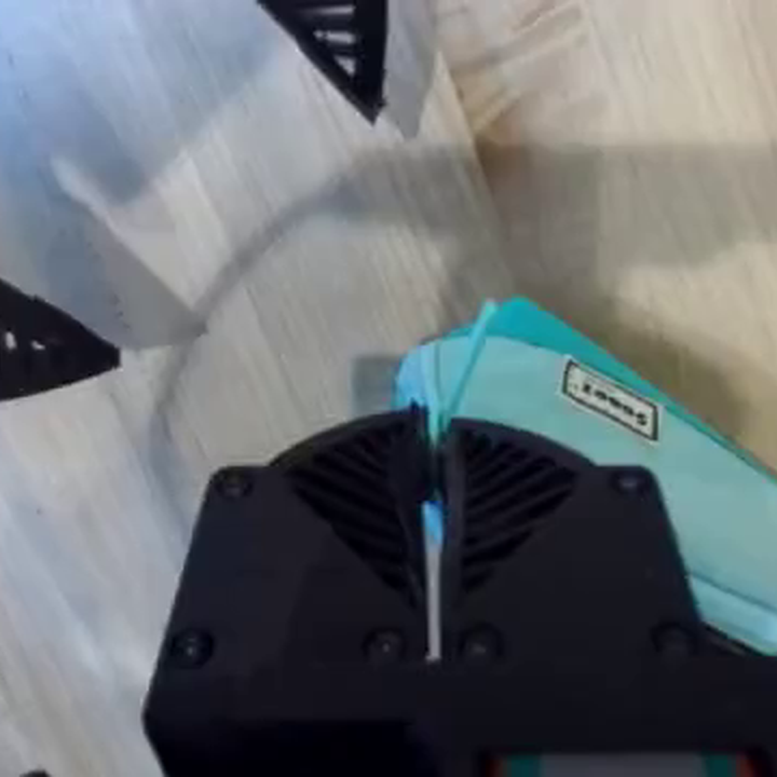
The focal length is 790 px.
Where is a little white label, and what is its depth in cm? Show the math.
Position in the image: (596, 391)
Edge pixels: (564, 377), (657, 423)
Span in the image = √((657 − 564)² + (423 − 377)²) = 104 px
True span ≈ 2.9 cm
Distance = focal length × true span ÷ span in the image = 790 × 2.9 ÷ 104 = 22.0 cm
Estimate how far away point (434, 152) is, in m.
0.27
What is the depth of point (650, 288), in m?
0.27
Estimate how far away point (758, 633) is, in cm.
19.7
